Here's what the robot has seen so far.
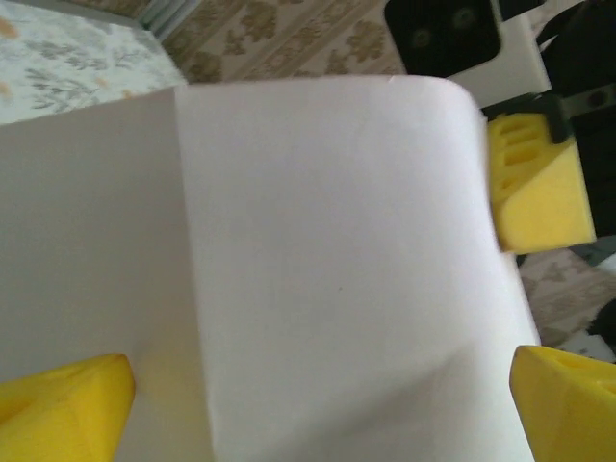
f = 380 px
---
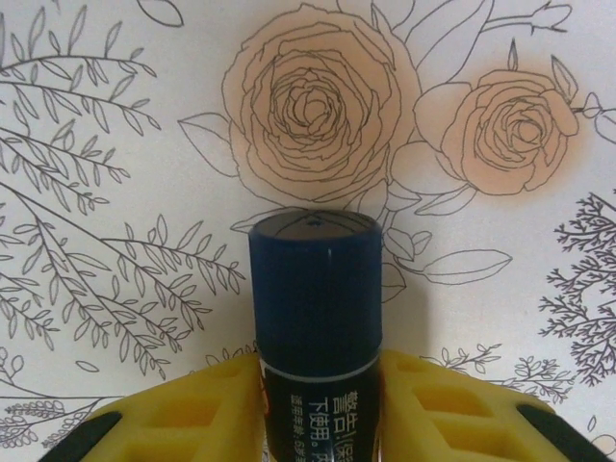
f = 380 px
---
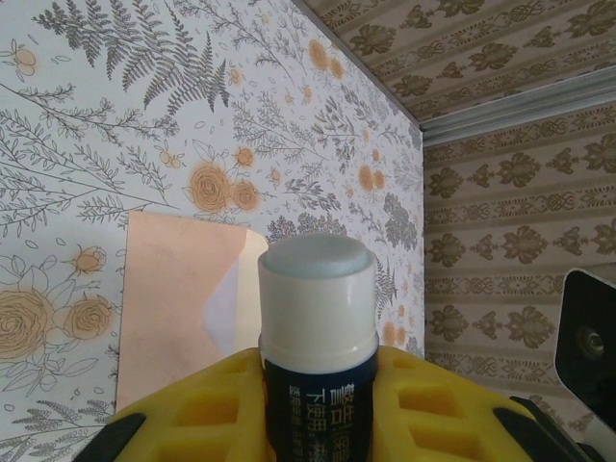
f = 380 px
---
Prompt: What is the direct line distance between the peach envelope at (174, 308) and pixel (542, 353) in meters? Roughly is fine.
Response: 0.59

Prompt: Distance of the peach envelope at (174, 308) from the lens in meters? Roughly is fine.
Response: 0.29

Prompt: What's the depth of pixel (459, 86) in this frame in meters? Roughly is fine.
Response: 0.68

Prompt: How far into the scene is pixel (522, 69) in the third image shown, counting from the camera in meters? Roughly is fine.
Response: 0.62

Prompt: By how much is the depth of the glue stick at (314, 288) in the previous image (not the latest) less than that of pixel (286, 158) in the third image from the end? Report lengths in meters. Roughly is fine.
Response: 0.03

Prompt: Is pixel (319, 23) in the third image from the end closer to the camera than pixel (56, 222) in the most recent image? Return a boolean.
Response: False

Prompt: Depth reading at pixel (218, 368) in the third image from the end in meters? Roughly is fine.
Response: 0.09

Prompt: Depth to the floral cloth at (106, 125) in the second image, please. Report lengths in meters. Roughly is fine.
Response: 0.08

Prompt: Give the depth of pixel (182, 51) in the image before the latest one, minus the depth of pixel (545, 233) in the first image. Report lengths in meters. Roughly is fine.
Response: -0.04

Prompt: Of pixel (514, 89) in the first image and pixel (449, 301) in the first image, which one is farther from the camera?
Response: pixel (514, 89) in the first image

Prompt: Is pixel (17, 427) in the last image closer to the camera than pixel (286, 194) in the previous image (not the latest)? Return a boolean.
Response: False

